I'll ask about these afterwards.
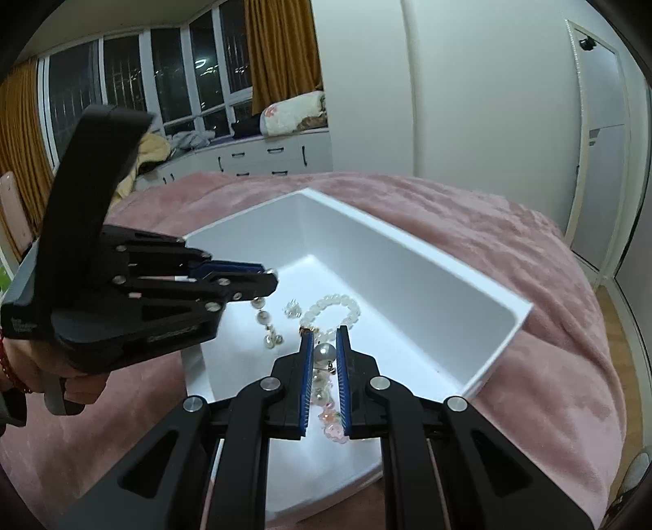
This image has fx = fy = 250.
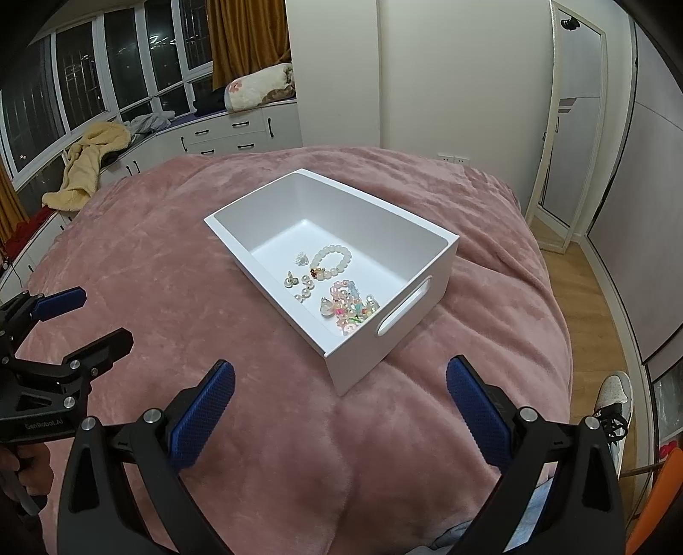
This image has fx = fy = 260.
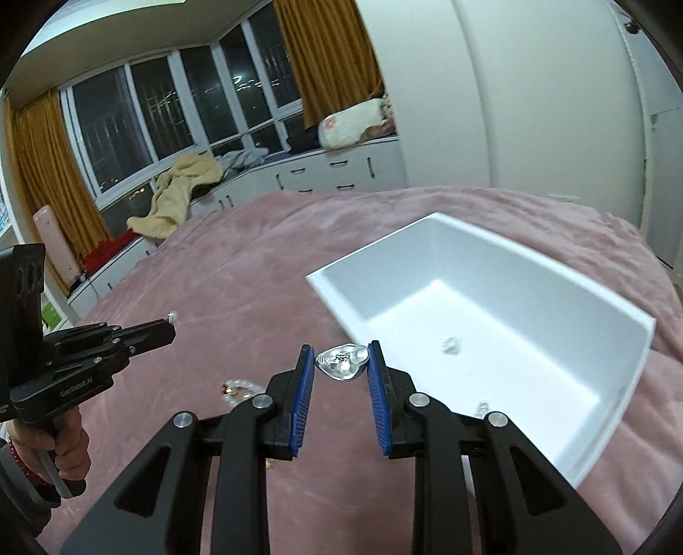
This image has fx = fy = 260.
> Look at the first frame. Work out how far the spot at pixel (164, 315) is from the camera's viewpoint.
3.9 inches
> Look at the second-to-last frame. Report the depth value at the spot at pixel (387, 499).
6.5 inches
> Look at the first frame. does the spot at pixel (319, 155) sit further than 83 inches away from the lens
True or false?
False
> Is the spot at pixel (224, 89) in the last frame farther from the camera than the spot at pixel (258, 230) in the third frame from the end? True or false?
True
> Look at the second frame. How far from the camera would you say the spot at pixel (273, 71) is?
44.1 inches
